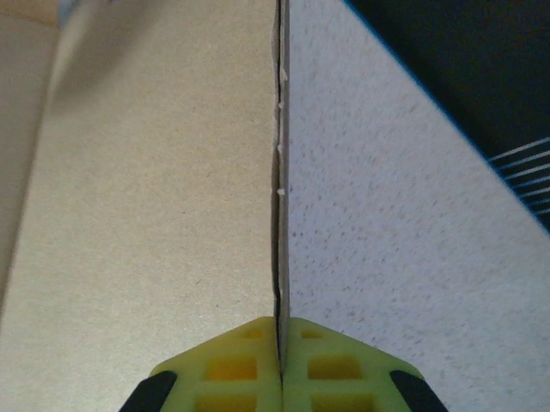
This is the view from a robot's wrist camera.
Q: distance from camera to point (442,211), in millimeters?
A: ~357 millimeters.
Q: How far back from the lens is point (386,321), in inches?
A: ~11 inches.
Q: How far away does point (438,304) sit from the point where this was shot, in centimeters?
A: ~33 centimeters.
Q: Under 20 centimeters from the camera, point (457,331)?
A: No.
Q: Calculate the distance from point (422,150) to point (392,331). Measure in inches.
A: ~8 inches.
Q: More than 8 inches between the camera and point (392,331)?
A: Yes.
